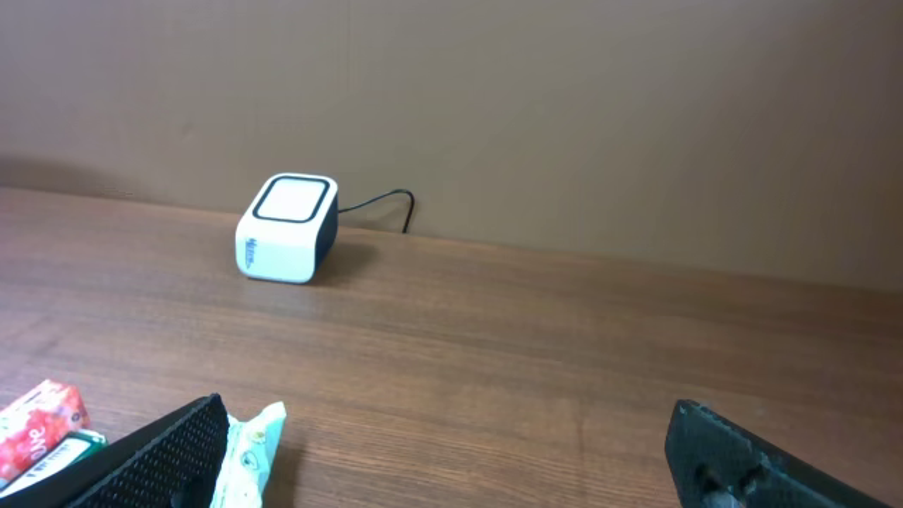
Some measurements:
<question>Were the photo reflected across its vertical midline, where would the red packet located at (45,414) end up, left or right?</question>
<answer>right</answer>
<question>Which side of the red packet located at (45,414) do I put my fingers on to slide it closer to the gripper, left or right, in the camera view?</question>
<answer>left</answer>
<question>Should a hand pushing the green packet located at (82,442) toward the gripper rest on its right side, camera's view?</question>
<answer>no</answer>
